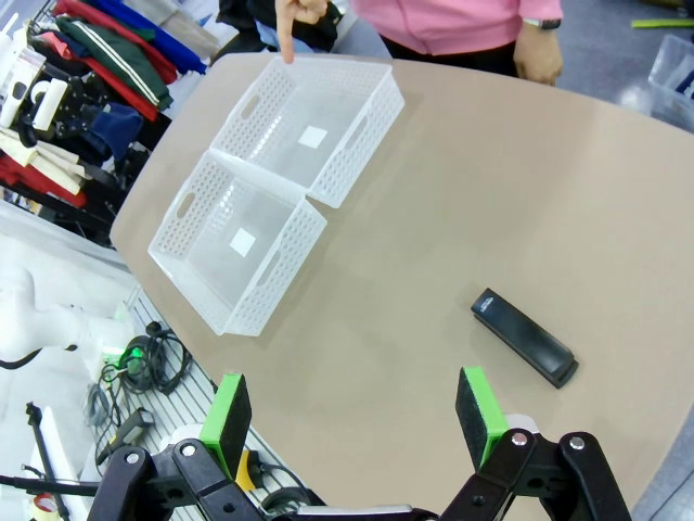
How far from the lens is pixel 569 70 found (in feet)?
4.56

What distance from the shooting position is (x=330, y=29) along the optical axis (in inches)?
80.46

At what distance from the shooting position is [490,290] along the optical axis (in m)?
0.37

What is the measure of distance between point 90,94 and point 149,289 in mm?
402

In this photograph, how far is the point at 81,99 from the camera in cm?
50.2

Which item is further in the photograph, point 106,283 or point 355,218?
point 106,283

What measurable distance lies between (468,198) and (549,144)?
12.2cm

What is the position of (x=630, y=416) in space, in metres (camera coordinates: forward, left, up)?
(0.285, -0.268, -0.140)

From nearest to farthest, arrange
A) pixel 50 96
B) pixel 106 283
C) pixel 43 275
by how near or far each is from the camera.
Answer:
1. pixel 50 96
2. pixel 43 275
3. pixel 106 283

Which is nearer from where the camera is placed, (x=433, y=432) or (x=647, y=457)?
(x=647, y=457)

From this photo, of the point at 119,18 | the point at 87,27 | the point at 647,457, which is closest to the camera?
the point at 647,457

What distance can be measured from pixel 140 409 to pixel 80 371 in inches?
54.71

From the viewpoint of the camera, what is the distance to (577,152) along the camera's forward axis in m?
0.39

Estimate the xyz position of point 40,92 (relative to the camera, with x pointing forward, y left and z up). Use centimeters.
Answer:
(40.6, 44.8, 25.6)

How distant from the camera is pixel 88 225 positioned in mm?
2201

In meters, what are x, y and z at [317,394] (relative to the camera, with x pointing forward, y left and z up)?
(0.466, 0.038, -0.155)

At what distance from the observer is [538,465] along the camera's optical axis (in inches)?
3.32

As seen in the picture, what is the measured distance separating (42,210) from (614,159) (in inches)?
110.60

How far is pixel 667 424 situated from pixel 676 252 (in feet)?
0.57

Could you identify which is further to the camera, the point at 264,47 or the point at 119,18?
the point at 264,47

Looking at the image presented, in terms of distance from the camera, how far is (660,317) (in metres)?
0.30

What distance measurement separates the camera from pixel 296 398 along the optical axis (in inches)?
18.86
